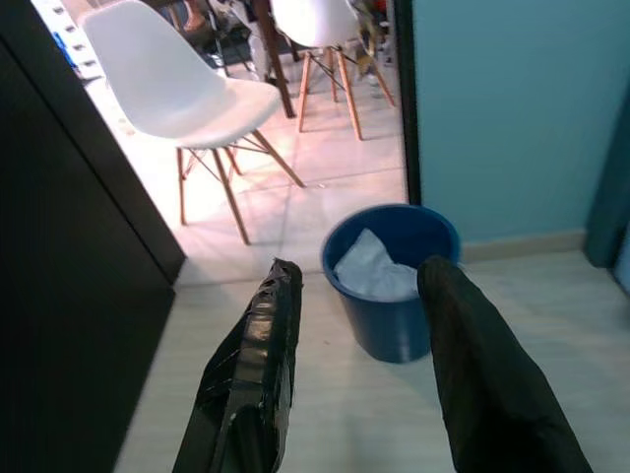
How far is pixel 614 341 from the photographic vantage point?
0.89m

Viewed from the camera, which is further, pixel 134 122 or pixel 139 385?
pixel 134 122

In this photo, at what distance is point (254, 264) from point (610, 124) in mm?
1019

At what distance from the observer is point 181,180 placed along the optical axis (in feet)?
4.84

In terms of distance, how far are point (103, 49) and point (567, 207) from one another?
1.41 m

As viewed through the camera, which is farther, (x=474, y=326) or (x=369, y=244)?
(x=369, y=244)

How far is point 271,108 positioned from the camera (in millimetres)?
1294

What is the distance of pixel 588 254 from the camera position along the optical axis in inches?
41.42

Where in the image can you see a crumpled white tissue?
(372,267)

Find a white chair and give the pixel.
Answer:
(188, 100)

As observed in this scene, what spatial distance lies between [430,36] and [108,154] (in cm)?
85.0

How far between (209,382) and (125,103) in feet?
4.61

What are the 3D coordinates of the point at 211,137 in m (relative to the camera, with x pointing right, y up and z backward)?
(-0.321, 0.287, -1.185)

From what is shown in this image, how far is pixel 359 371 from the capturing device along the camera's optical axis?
0.97 meters

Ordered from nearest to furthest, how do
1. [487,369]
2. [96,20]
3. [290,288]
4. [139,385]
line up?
1. [487,369]
2. [290,288]
3. [139,385]
4. [96,20]

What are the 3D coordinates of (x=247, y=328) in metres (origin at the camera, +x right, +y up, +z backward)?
(-0.013, -0.017, -0.073)

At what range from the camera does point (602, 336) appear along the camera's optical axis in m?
0.90

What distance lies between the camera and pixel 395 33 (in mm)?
799

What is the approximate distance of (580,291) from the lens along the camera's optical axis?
39.32 inches
